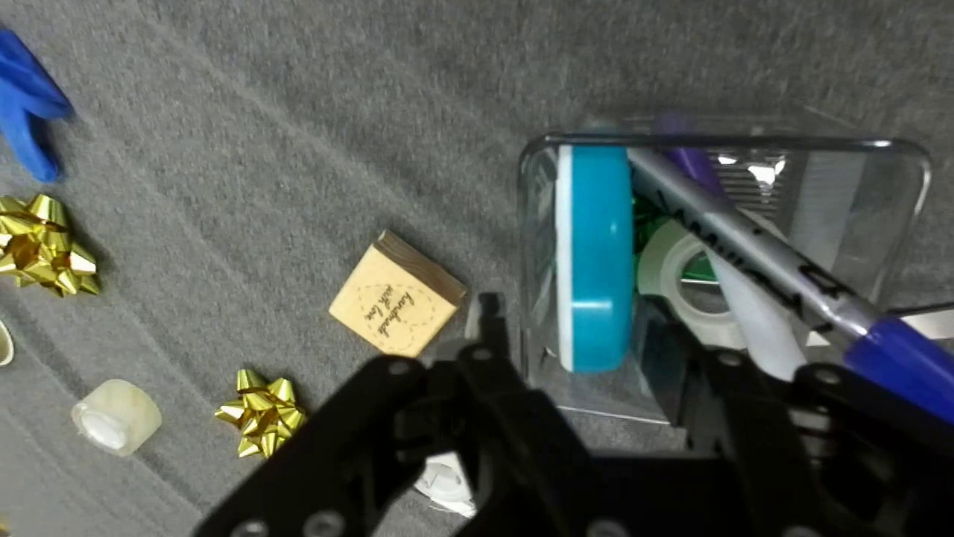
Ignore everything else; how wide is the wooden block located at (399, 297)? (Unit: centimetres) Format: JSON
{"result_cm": 5.1}
